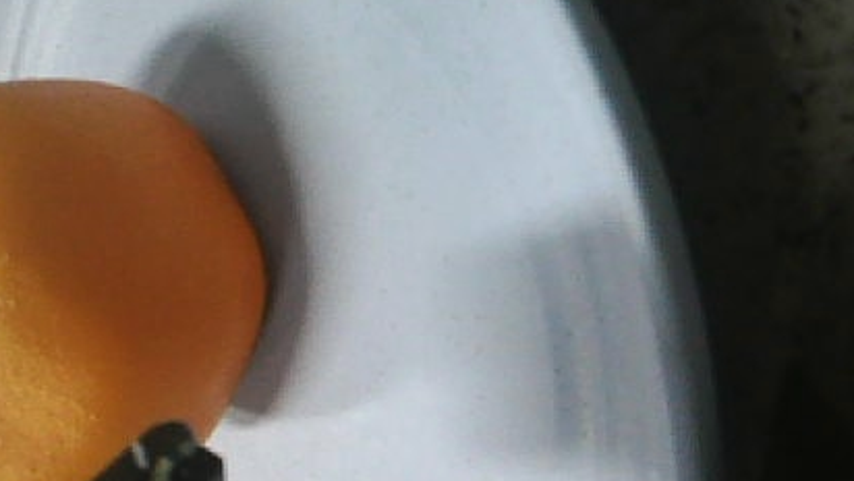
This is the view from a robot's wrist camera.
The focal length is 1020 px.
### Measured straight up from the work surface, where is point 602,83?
approx. 0.030 m

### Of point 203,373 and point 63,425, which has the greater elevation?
point 63,425

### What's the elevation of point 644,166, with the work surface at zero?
approx. 0.028 m

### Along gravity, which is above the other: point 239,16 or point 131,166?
point 131,166

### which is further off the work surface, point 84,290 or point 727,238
point 84,290

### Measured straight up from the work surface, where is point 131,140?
approx. 0.027 m

